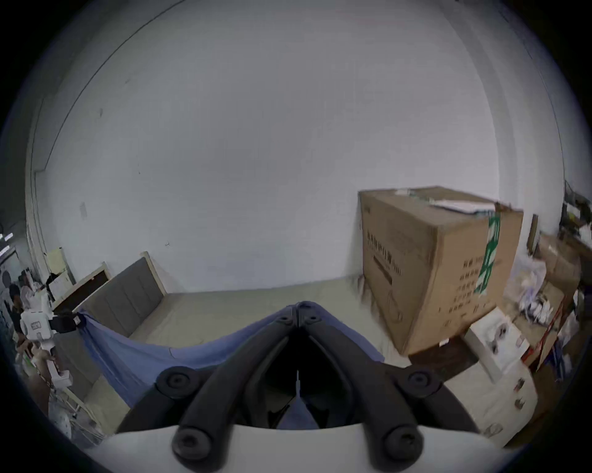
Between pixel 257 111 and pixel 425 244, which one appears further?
pixel 257 111

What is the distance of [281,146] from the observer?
812mm

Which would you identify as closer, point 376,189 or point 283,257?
point 376,189

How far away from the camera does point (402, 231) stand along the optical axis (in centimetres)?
48.7

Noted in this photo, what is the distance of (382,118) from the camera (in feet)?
2.377

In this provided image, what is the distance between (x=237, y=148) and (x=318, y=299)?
0.915 metres

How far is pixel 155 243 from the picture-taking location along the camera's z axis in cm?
102.2

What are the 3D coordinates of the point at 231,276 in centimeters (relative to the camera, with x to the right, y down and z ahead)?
(-42.1, 25.5, 107.1)

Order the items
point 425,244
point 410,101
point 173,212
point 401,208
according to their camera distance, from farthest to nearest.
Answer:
point 173,212, point 410,101, point 401,208, point 425,244

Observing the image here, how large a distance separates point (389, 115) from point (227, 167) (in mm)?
937

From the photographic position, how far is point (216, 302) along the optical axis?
0.984m

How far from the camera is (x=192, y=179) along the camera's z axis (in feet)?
2.865

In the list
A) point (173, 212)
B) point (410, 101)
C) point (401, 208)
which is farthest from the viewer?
point (173, 212)

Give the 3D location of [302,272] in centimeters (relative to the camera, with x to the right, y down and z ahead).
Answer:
(4.1, 21.7, 104.2)

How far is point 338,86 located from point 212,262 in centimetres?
127.3

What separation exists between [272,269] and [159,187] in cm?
91.9

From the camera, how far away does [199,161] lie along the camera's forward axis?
2.750ft

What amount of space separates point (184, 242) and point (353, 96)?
1332mm

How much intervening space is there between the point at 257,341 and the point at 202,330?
3.083ft

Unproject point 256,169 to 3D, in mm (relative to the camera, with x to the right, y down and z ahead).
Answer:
(-206, -353, 855)

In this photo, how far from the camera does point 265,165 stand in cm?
84.8

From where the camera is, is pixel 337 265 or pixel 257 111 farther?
pixel 337 265

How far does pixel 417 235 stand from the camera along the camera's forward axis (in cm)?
40.5
